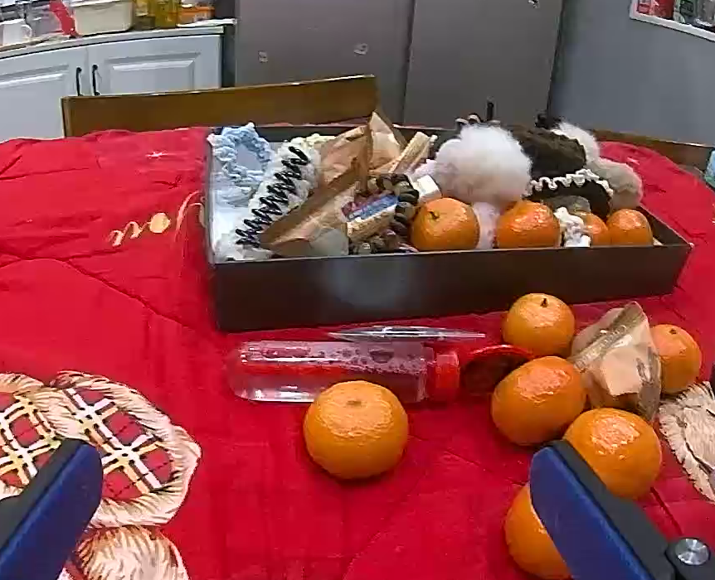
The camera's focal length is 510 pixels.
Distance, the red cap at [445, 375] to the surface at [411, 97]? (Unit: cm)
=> Measured point to point, the red cap at [445, 375] and the surface at [411, 97] are 130 cm apart.
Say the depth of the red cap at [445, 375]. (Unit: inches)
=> The red cap at [445, 375] appears at a camera distance of 8 in.
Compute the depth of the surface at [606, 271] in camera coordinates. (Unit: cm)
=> In this image, the depth of the surface at [606, 271] is roughly 29 cm.
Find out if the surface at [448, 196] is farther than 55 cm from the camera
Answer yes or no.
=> no
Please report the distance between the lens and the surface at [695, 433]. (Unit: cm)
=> The surface at [695, 433] appears at a camera distance of 20 cm.
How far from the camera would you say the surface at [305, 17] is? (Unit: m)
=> From the viewpoint of this photo, the surface at [305, 17] is 1.16 m away.
